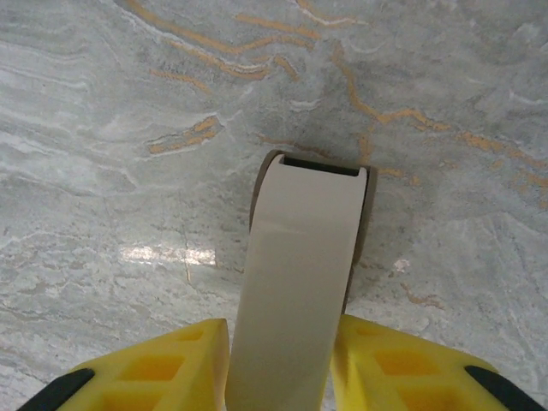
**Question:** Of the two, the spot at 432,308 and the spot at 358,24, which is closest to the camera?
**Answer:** The spot at 358,24.

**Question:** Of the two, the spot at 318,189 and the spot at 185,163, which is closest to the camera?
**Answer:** The spot at 318,189.

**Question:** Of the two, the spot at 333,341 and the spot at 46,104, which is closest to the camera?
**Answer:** The spot at 333,341.

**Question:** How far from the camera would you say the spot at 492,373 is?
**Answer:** 60 mm.

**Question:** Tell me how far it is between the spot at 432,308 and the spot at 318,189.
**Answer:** 64 mm.

